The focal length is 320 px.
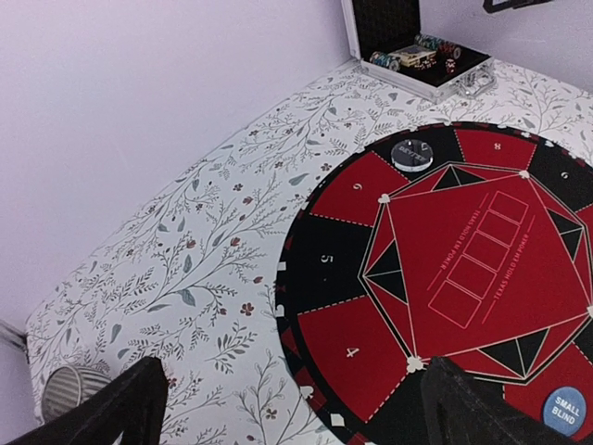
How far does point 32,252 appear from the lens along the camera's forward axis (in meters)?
0.429

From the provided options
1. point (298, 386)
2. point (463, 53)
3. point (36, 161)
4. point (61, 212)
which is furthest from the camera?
point (463, 53)

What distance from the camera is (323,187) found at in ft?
1.425

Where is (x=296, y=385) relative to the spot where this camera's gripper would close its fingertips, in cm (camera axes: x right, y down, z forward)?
(0.2, 11.1, 18.6)

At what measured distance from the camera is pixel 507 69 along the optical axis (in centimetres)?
50.8

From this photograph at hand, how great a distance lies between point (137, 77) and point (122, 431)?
50.4 centimetres

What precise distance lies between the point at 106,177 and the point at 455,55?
2.359 ft

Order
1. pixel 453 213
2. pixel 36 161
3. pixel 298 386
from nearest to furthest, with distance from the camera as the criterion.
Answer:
pixel 298 386, pixel 453 213, pixel 36 161

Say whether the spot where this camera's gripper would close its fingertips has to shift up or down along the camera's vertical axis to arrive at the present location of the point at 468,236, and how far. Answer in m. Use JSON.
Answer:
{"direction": "up", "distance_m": 0.031}

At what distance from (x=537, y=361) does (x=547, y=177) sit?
248 mm

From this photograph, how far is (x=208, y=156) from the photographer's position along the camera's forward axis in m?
0.581

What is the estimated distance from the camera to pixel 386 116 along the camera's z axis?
0.502 meters

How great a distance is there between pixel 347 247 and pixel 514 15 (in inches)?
25.62

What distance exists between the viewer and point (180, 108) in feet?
1.660

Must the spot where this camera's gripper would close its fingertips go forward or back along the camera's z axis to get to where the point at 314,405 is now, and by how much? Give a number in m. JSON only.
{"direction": "forward", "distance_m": 0.167}

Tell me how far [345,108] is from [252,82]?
7.28 inches

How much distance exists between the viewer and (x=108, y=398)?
0.207ft

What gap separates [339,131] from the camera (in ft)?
1.676

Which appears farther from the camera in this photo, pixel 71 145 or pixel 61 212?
pixel 61 212

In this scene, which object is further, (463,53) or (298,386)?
(463,53)

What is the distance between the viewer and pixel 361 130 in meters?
0.497

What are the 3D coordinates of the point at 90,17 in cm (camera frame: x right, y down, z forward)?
(-29.9, -29.6, 33.4)

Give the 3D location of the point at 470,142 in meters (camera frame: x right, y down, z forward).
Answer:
(0.261, -0.112, 0.409)

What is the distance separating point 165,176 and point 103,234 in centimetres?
16.1

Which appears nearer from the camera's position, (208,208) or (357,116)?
(208,208)

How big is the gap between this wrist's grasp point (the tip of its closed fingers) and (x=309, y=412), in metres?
0.211

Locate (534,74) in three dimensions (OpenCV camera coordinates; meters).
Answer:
(0.498, -0.297, 0.475)
